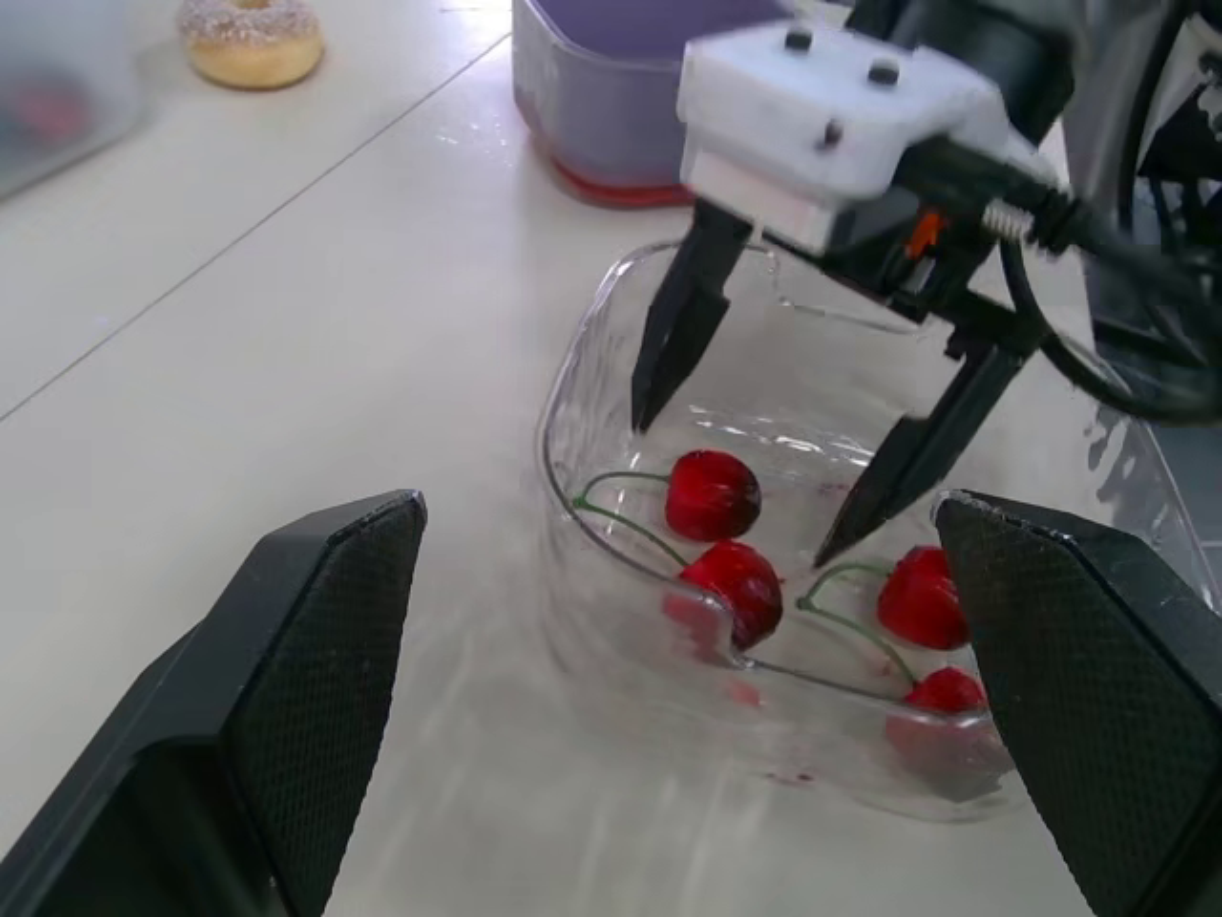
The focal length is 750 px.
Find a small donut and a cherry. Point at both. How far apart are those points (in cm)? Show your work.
Small donut: pixel (243, 42), depth ≈ 41.3 cm
Cherry: pixel (715, 488), depth ≈ 22.9 cm
Difference across the image ≈ 33.7 cm
Depth difference = 41.3 - 22.9 = 18.4 cm
Total distance = √(difference across the image² + depth difference²) = √(33.7² + 18.4²) = 38.4 cm
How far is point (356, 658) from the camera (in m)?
0.075
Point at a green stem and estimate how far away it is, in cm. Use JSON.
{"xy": [804, 602], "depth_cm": 23.3}
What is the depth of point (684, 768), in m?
0.197
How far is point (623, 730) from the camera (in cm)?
20.2
